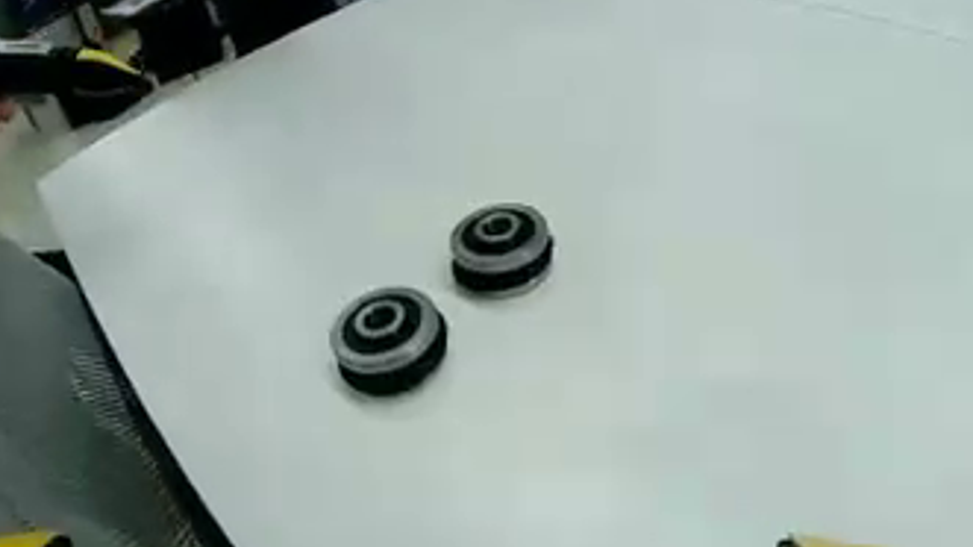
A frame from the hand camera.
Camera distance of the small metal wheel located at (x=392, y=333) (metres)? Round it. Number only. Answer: 0.23
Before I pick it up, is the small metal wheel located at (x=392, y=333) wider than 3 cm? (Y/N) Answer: Y.
